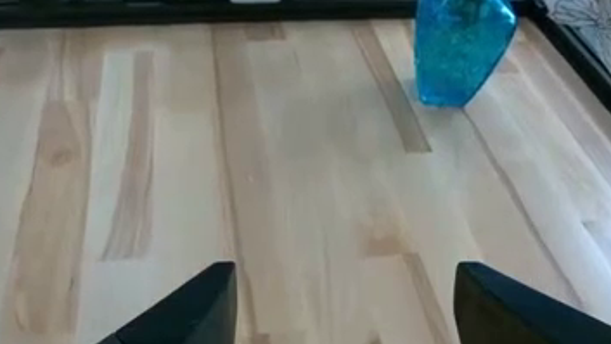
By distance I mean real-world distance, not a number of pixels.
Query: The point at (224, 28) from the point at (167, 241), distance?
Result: 26.6 cm or so.
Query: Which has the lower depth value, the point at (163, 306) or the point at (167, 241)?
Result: The point at (163, 306).
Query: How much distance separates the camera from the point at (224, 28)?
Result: The camera is 55.9 cm from the point at (224, 28).
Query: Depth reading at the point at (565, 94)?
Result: The camera is 52.7 cm from the point at (565, 94).
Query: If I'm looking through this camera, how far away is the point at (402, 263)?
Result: That's 37.2 cm.
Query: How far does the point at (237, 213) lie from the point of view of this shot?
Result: Maybe 39.2 cm.
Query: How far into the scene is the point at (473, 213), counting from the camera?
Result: It's 41.0 cm away.
